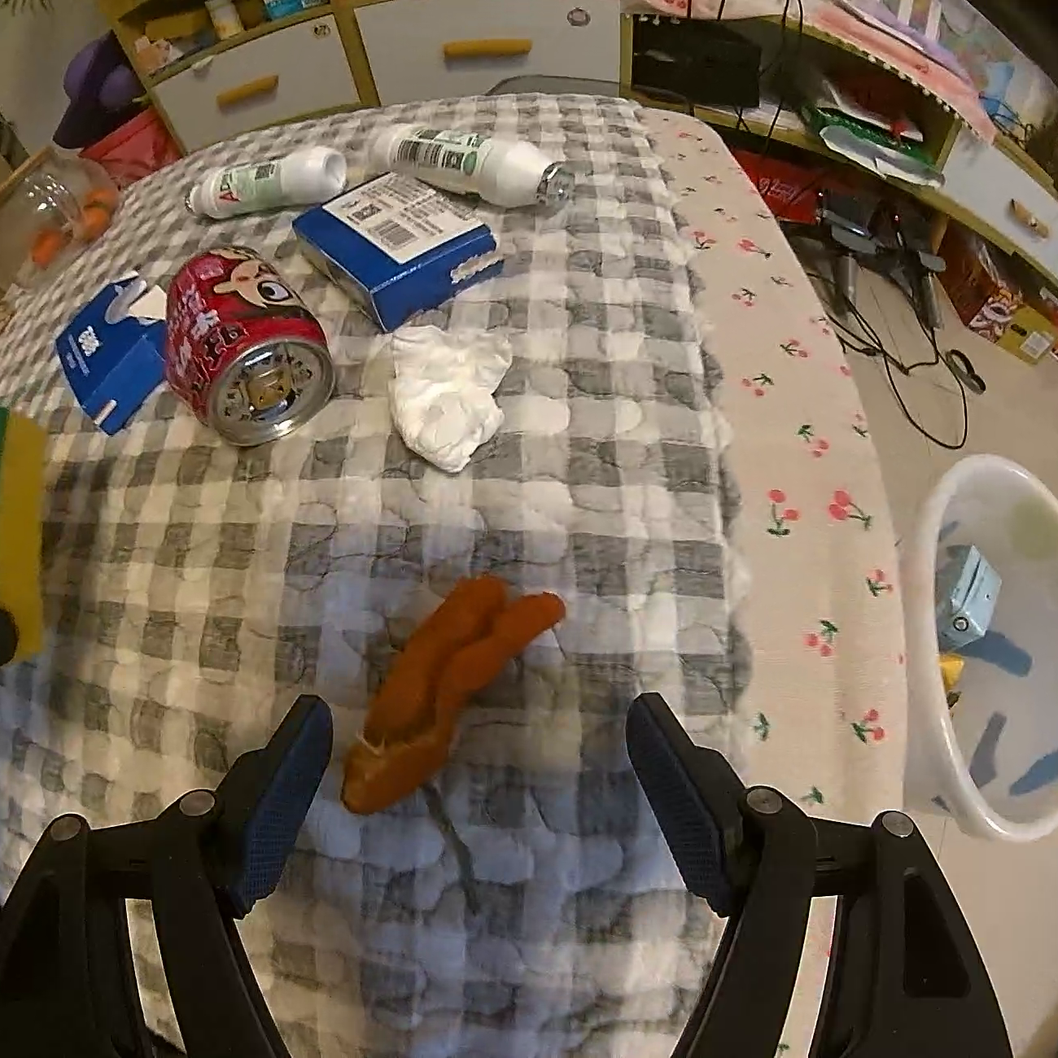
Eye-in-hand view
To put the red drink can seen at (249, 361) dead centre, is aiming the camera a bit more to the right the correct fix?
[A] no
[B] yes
[A]
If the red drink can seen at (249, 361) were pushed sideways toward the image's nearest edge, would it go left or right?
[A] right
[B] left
[B]
